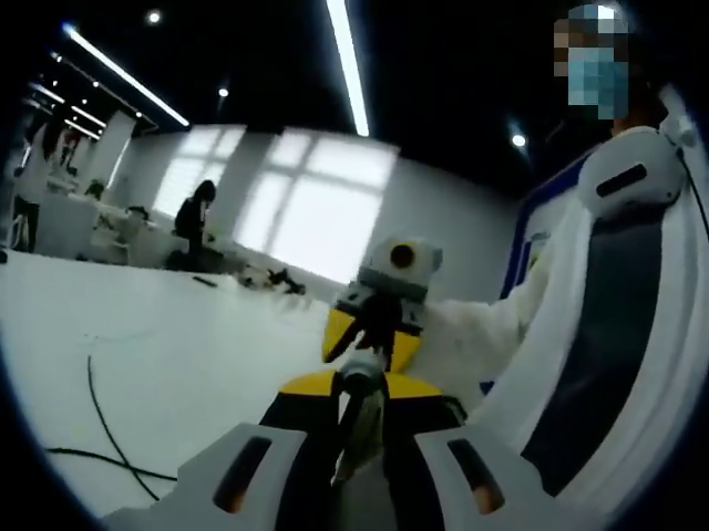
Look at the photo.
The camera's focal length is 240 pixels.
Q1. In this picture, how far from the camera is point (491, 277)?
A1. 230.7 cm

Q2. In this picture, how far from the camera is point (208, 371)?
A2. 45.6 cm

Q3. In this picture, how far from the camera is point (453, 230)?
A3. 239.1 cm

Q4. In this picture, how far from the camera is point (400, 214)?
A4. 247.1 cm

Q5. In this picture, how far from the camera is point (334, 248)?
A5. 253.9 cm

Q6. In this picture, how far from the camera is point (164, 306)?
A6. 63.6 cm

